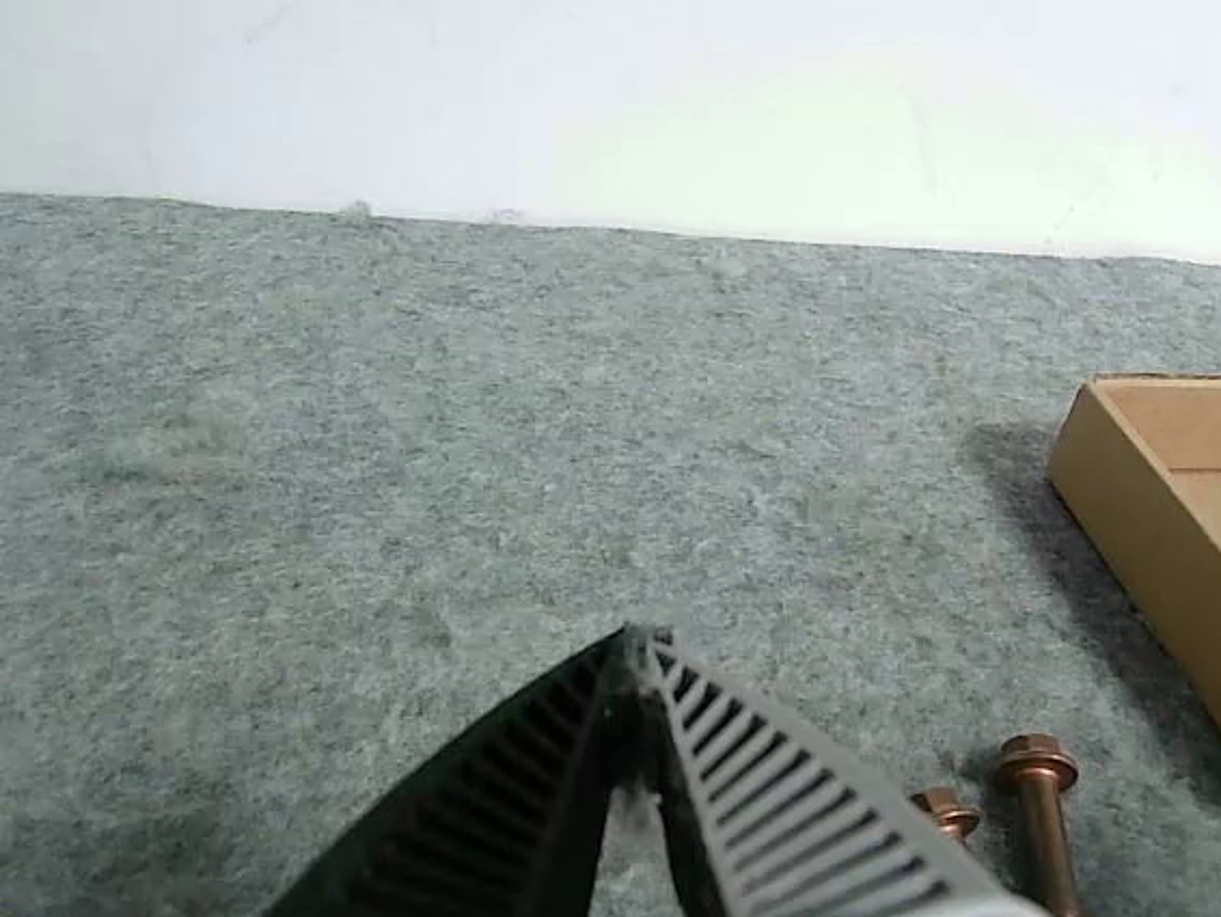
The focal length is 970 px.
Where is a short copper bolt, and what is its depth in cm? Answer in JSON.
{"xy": [945, 799], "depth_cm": 23.3}
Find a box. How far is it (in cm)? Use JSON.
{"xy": [1211, 486], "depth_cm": 36.7}
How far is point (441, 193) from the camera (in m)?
0.435
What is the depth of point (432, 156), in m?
0.425
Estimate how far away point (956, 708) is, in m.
0.271
